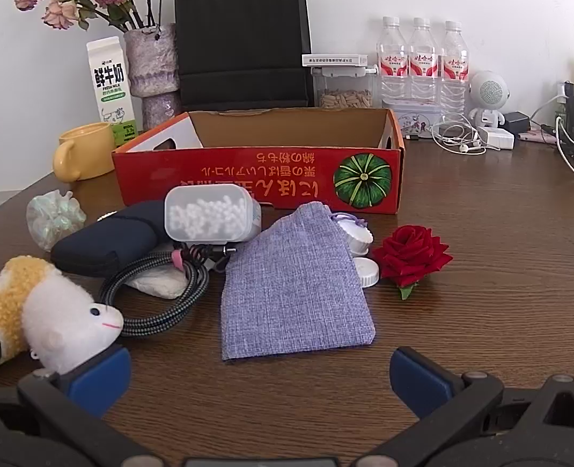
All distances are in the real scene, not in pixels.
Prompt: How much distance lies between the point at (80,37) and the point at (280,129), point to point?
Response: around 25.6 in

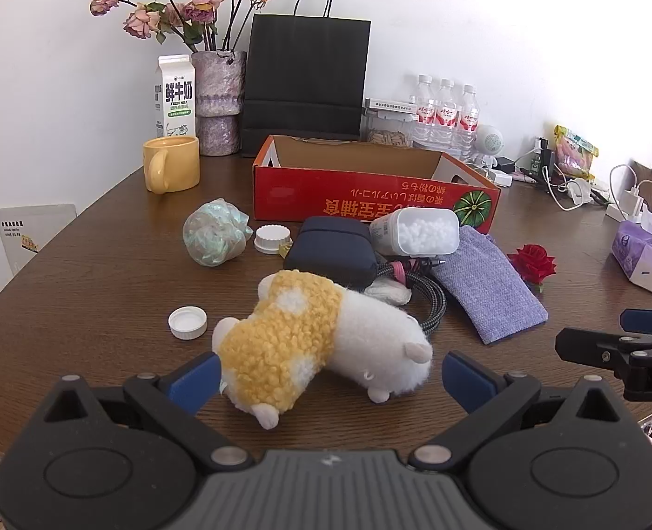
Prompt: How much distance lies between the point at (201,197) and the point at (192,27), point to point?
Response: around 16.5 in

